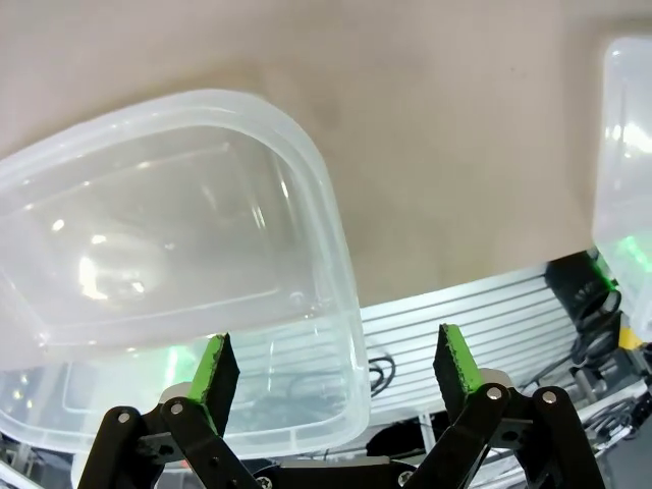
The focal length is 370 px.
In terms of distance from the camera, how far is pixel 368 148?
0.199 m

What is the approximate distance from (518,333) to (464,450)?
557mm

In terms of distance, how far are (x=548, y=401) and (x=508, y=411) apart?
0.013 m

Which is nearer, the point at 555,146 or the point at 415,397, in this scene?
the point at 555,146

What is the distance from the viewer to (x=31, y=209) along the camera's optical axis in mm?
197

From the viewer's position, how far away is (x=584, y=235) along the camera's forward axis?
250 millimetres

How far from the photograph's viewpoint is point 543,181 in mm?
218

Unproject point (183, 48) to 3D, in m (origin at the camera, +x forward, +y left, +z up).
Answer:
(0.156, 0.071, 0.102)

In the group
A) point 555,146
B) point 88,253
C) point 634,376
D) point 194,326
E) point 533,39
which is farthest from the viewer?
point 634,376

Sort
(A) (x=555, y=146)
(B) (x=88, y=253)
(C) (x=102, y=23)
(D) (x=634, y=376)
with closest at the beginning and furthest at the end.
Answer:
(C) (x=102, y=23), (A) (x=555, y=146), (B) (x=88, y=253), (D) (x=634, y=376)

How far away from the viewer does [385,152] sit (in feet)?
0.659

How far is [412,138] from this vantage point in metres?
0.196

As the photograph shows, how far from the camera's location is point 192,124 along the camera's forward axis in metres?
0.181

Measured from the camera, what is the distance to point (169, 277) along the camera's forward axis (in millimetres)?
241

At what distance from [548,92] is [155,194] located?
0.803 ft

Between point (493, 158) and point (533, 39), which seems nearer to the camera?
point (533, 39)

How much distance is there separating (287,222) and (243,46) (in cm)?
10.6

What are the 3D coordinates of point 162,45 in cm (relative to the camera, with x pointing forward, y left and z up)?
(15.3, 8.3, 10.5)

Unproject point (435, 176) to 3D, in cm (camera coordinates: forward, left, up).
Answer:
(21.2, -6.5, 4.5)

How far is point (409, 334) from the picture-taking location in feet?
1.710

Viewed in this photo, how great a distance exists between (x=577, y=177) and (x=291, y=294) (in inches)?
8.76

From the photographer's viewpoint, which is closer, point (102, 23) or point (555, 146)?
point (102, 23)

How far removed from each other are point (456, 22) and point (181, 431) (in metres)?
0.211
